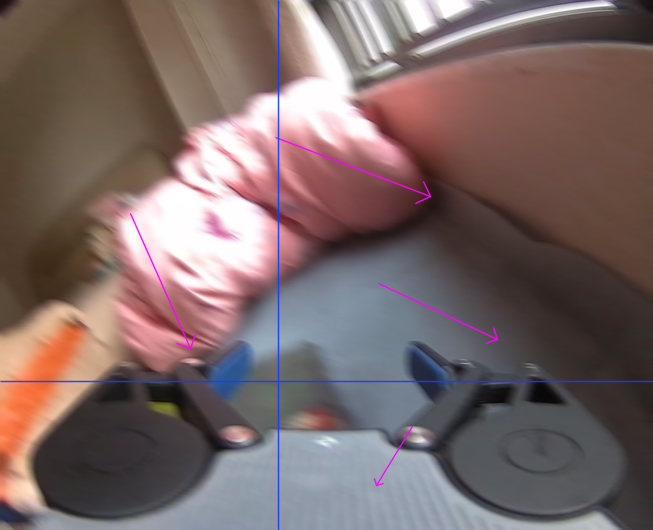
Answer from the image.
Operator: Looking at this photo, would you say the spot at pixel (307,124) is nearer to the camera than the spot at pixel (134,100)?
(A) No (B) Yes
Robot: B
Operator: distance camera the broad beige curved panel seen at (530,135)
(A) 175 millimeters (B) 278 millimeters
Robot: B
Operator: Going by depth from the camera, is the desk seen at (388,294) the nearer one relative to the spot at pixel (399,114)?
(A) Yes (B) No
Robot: A
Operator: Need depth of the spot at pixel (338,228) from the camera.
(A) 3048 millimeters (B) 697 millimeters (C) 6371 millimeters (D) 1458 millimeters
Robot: B
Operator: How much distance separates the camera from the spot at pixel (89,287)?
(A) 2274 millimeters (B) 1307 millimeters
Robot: B
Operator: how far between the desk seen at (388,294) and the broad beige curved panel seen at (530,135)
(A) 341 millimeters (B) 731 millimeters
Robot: A
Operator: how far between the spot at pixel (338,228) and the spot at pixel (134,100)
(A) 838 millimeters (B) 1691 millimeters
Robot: B
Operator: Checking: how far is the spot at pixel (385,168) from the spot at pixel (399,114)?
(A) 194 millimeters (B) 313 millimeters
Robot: A
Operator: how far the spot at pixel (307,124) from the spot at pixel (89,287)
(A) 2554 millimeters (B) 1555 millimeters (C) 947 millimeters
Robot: B
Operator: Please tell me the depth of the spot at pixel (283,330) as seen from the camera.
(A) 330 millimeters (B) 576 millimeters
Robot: B
